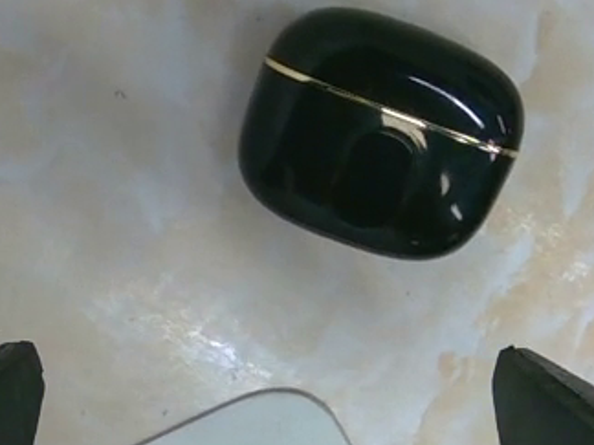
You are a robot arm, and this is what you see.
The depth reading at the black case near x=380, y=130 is 5.9 inches.
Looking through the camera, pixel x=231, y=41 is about 6.6 inches away.
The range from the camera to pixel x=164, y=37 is 6.6 inches.
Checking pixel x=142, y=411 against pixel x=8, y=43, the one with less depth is pixel x=8, y=43.
